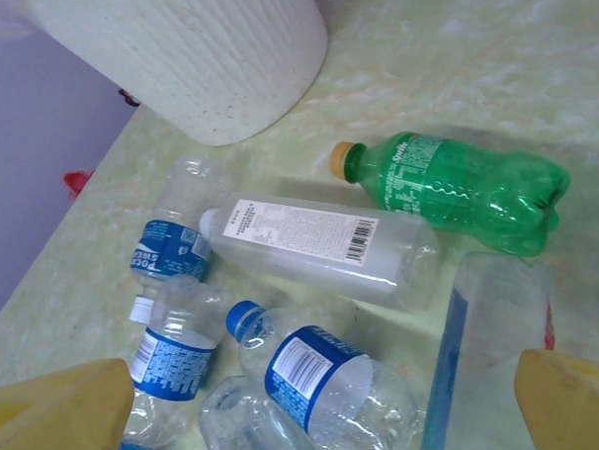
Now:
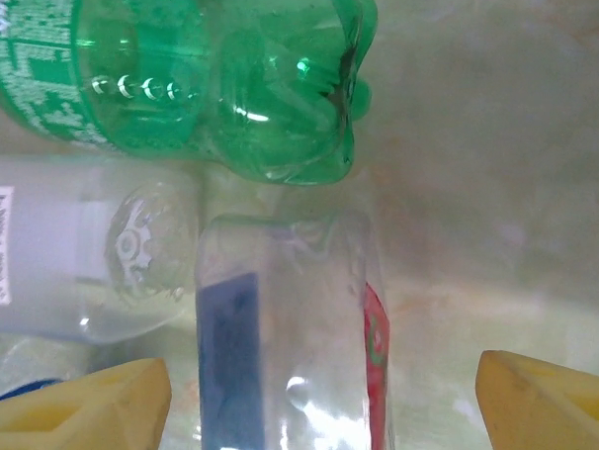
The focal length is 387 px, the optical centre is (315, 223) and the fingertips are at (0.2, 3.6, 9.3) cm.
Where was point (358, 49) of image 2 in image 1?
[560, 192]
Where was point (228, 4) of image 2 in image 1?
[505, 164]
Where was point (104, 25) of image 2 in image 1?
[444, 164]
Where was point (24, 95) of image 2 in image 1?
[392, 185]
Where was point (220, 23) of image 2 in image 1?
[499, 171]
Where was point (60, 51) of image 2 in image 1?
[421, 171]
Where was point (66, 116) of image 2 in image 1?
[408, 196]
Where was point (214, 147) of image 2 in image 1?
[477, 224]
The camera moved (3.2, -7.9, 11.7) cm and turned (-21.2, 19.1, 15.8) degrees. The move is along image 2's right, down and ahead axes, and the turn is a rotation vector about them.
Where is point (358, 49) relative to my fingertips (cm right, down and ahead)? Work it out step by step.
Same point in image 1: (560, 192)
Lens distortion: small
With the camera's turn undone = (560, 192) rotated by (21.2, -19.1, -15.8) degrees = (389, 2)
Disparity in y = 2 - 49 = -47 px
Pixels from centre = 2 - 223 = -221 px
Depth = (focal length · move down - pixels from centre · move ahead) / disparity = (387 · (-7.9) - (-221) · 11.7) / (-47) = (-3057.3 - (-2585.7)) / (-47) = -471.6 / (-47) = 10.0 cm
Right of the camera = (x - centre x) · depth / focal length = (358 - 315) · 10.0 / 387 = 1.1 cm
Down from the camera = (y - centre y) · depth / focal length = (49 - 223) · 10.0 / 387 = -4.5 cm
From the fingertips = (right, down, depth) - fingertips = (1.1, -4.5, 10.0) - (0.2, 3.6, 9.3) = (0.9, -8.1, 0.7) cm
Between the fingers? no
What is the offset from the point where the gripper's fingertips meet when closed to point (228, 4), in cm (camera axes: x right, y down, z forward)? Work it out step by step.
Same point in image 1: (505, 164)
Lens distortion: small
With the camera's turn undone = (505, 164) rotated by (21.2, -19.1, -15.8) degrees = (335, -21)
Disparity in x = 335 - 228 = 107 px
Pixels from centre = 335 - 315 = 20 px
Depth = (focal length · move right - pixels from centre · move ahead) / disparity = (387 · 3.2 - 20 · 11.7) / 107 = (1238.4 - 234) / 107 = 1004.4 / 107 = 9.4 cm
Right of the camera = (x - centre x) · depth / focal length = (228 - 315) · 9.4 / 387 = -2.1 cm
Down from the camera = (y - centre y) · depth / focal length = (4 - 223) · 9.4 / 387 = -5.3 cm
From the fingertips = (right, down, depth) - fingertips = (-2.1, -5.3, 9.4) - (0.2, 3.6, 9.3) = (-2.3, -8.9, 0.1) cm
Between the fingers? no
